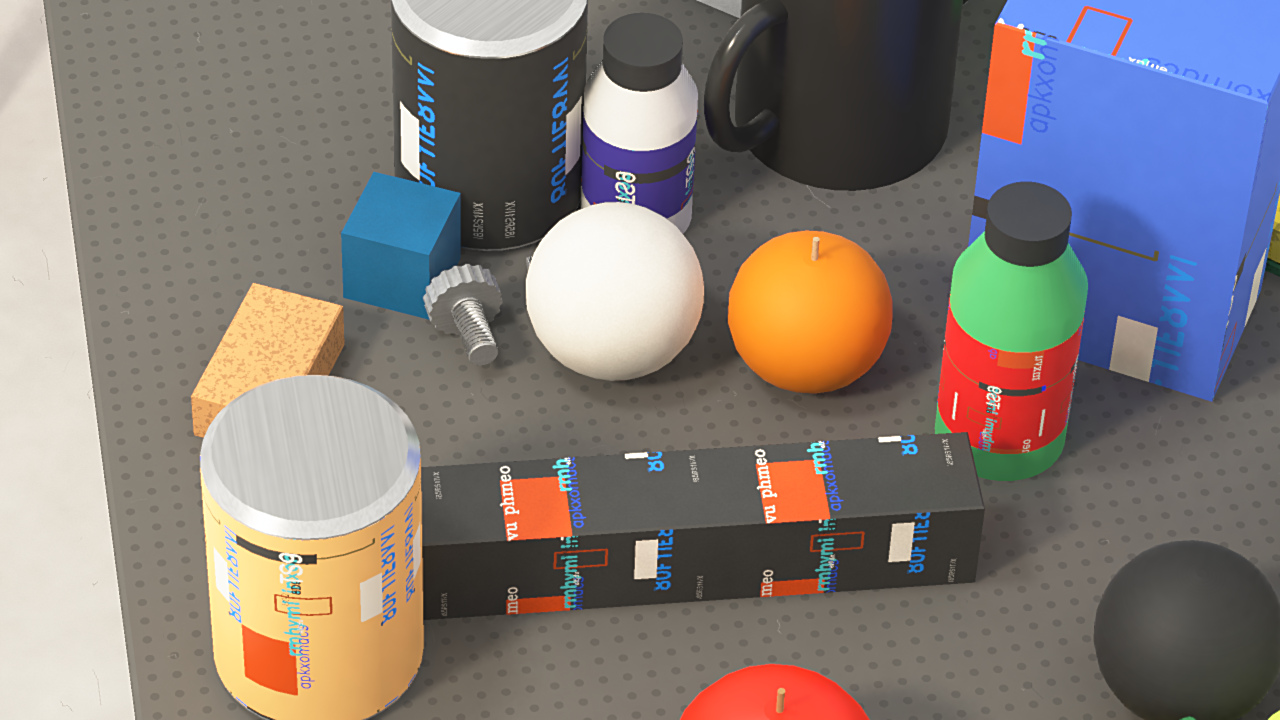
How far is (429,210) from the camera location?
1.60 meters

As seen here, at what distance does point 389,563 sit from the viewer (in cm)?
141.9

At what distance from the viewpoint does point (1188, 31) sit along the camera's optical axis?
59.05 inches

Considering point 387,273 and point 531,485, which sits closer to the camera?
point 531,485

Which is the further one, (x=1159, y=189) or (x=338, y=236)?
(x=338, y=236)

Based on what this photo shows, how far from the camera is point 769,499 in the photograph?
149.3 cm

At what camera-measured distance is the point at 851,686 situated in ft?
4.89

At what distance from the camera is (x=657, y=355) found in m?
1.56

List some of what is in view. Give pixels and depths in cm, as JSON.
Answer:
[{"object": "bottle", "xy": [1014, 334], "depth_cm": 150.2}, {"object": "box", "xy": [699, 525], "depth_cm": 148.4}]

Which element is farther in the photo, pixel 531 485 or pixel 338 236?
pixel 338 236

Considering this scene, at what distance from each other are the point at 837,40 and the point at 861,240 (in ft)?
0.28

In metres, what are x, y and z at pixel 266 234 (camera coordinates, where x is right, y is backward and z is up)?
(-0.145, -1.636, 0.049)

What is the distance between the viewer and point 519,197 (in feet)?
5.28

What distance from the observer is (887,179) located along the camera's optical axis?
166.2 centimetres

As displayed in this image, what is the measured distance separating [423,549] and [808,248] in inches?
7.64

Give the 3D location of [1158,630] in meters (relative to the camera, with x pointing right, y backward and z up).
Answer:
(0.177, -1.437, -0.092)

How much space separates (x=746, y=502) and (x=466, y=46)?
20.5 cm

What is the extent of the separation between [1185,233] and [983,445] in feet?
0.35
